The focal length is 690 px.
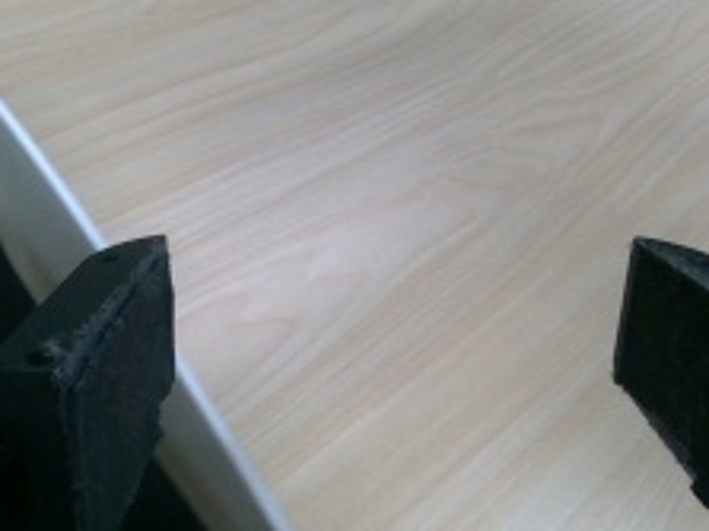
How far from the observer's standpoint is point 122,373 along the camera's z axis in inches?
3.09

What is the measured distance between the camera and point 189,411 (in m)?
0.171

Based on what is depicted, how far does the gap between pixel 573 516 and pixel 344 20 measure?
11.17 inches

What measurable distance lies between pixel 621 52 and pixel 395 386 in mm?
295

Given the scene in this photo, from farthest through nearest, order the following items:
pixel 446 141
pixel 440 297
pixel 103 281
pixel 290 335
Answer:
pixel 446 141, pixel 440 297, pixel 290 335, pixel 103 281

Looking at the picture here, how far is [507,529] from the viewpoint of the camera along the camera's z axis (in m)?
0.272

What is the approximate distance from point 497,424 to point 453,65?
0.695ft

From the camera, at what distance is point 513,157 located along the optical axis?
0.375 metres

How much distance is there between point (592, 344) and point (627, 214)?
0.090 metres

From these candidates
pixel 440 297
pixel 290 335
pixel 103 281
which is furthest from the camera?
pixel 440 297

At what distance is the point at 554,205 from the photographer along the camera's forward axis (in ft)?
1.198

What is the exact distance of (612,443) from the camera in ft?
0.996

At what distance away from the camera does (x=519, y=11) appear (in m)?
0.445

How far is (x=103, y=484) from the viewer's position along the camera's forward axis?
2.90 inches

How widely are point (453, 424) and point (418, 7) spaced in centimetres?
25.9

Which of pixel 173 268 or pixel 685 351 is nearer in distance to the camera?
pixel 685 351

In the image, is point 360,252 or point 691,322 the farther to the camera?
point 360,252

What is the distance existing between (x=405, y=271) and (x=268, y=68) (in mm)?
133

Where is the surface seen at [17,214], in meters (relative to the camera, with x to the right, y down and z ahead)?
(-0.102, -0.015, 0.205)

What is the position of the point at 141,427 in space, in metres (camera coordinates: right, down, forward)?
(-0.026, 0.020, 0.085)

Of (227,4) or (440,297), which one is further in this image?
(227,4)

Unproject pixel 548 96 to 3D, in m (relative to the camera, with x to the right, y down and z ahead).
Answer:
(0.115, -0.100, 0.409)

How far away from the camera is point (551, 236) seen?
35.4 centimetres
